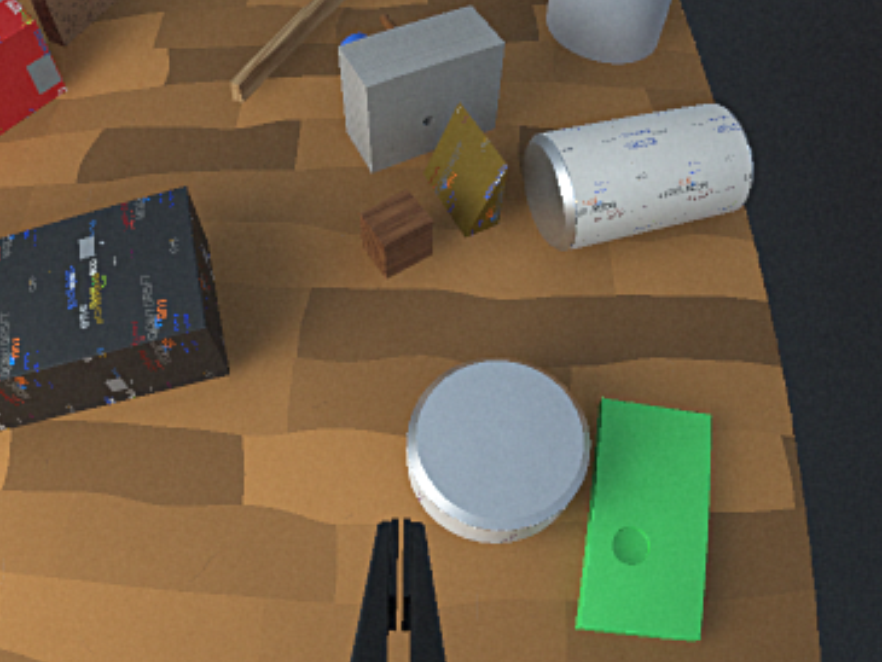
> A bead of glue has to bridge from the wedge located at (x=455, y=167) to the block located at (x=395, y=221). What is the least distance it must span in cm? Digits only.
2
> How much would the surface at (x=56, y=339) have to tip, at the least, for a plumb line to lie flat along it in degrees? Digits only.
90
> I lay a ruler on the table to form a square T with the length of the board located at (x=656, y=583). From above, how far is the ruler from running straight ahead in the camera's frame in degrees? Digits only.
81
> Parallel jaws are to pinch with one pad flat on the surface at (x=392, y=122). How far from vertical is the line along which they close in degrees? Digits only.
90
